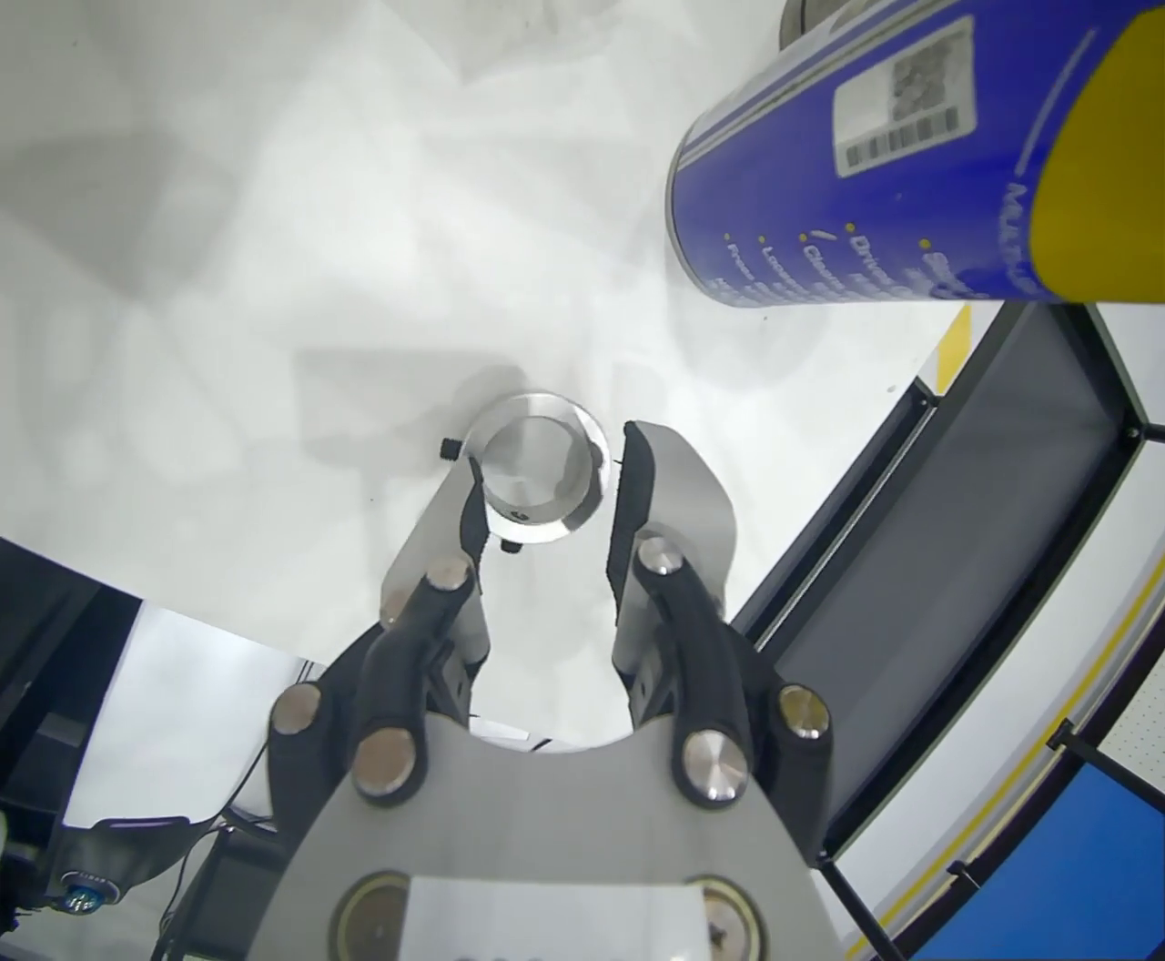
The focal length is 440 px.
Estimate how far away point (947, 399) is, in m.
0.470
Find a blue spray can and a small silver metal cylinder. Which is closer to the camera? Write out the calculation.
Blue spray can: pixel (865, 174), depth ≈ 7.1 cm
Small silver metal cylinder: pixel (537, 474), depth ≈ 15.3 cm
Comparison: 7.1 < 15.3
Answer: blue spray can
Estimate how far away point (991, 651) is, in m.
0.587
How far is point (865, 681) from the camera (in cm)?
54.2
